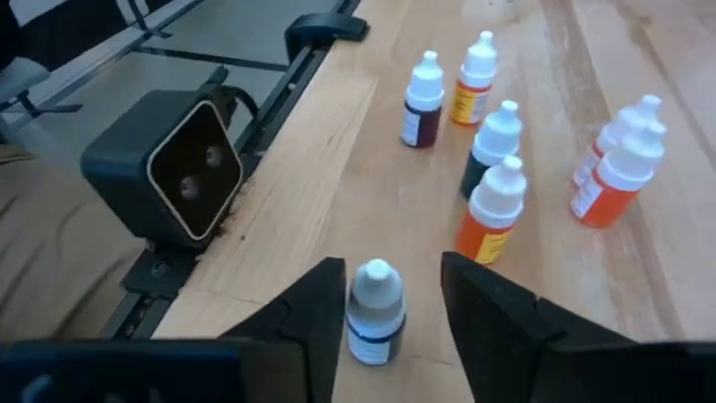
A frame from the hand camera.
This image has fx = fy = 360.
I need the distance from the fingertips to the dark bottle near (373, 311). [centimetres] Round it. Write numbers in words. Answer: two centimetres
